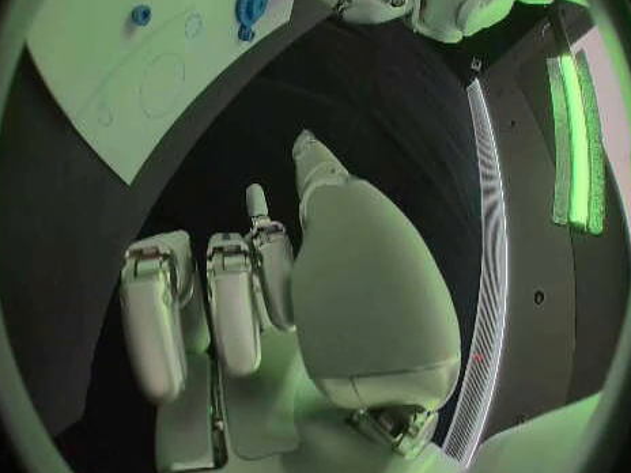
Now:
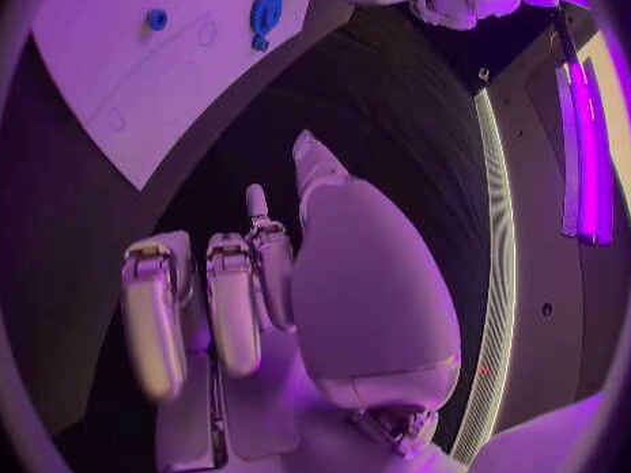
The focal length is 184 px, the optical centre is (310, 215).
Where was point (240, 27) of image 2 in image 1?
[225, 19]
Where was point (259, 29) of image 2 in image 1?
[244, 19]
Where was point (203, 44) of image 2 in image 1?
[188, 36]
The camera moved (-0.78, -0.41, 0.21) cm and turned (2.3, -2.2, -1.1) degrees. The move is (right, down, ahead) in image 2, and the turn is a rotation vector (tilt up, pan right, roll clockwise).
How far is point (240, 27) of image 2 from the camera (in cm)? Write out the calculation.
Same point in image 1: (225, 19)
Lens distortion: too large to triangulate
Depth ≈ 17.9 cm
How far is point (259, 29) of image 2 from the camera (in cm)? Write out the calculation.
Same point in image 1: (244, 19)
Lens distortion: too large to triangulate
Depth ≈ 19.8 cm
